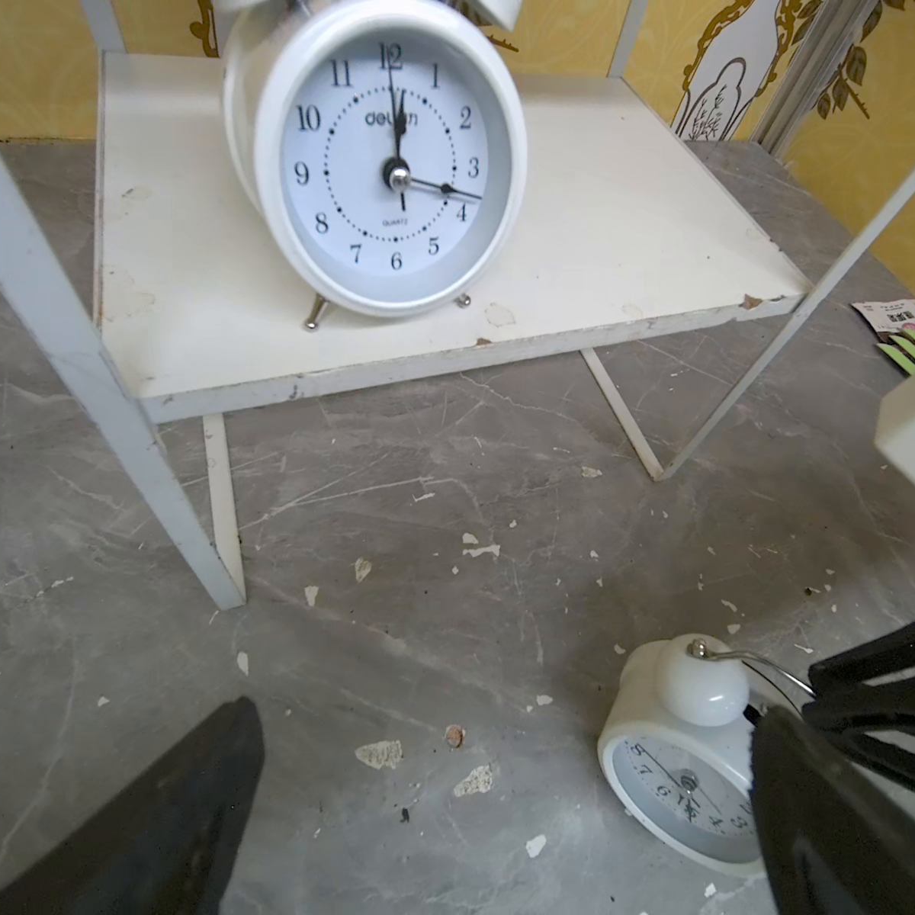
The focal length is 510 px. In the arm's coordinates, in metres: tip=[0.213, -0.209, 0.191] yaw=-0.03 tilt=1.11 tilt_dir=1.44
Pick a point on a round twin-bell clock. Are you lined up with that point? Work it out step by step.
Round twin-bell clock: at (375, 119)
Spot straight below the gripper: (413, 796)
Gap right in the image: about -0.040 m
Gap up in the image: about 0.127 m
Image right, in the arm's axes = (cos(yaw), sin(yaw)) = (cos(-0.03), sin(-0.03)) = (1.000, -0.030)
Image up, in the arm's axes = (-sin(yaw), cos(yaw)) = (0.030, 1.000)
Move = gap right * image right + gap up * image up = -0.040 * (1.000, -0.030) + 0.127 * (0.030, 1.000) = (-0.036, 0.128) m
Goal = tip + move = (0.213, -0.209) + (-0.036, 0.128) = (0.177, -0.081) m
Length of the move = sqrt((-0.036)^2 + 0.128^2) = 0.133 m
Lined up (within 0.02 m)? 0.133 >= 0.02, so no
